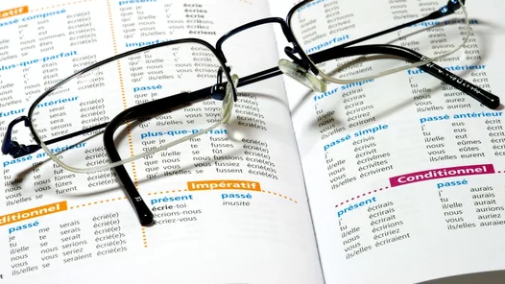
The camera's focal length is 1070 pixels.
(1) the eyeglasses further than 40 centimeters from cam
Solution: Nope
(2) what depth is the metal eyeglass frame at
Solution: Approx. 29.8 centimeters
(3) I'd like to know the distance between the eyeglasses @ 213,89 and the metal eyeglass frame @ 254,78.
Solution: Approx. 1.4 centimeters
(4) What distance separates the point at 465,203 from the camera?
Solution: Approx. 27.5 centimeters
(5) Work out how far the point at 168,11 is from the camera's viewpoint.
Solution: Approx. 31.0 centimeters
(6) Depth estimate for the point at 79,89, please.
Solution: Approx. 29.5 centimeters
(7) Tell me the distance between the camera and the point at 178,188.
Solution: Approx. 28.0 centimeters
